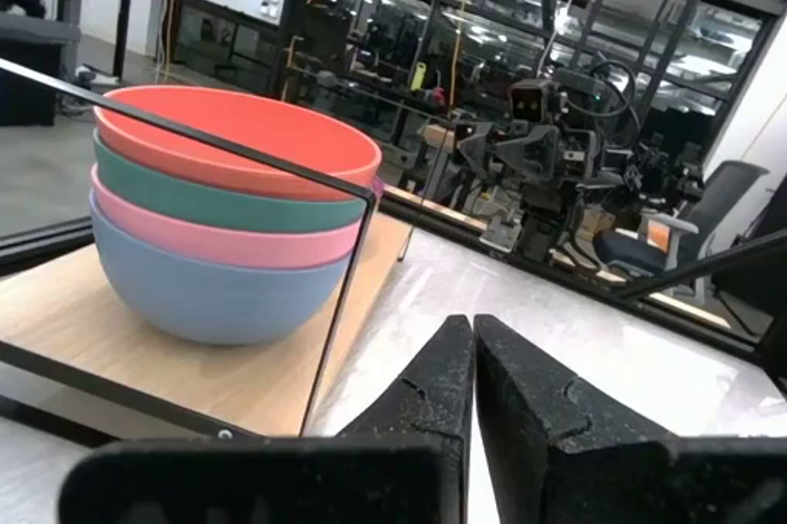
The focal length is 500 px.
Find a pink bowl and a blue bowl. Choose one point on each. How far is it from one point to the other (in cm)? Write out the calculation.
Pink bowl: pixel (240, 248), depth ≈ 23.4 cm
Blue bowl: pixel (215, 305), depth ≈ 25.1 cm
Offset across the image ≈ 3.4 cm
Depth offset = 25.1 − 23.4 = 1.7 cm
Total distance = √(offset across the image² + depth offset²) = √(3.4² + 1.7²) = 3.8 cm
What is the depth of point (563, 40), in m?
4.45
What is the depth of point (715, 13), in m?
4.37
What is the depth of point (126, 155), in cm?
21.7
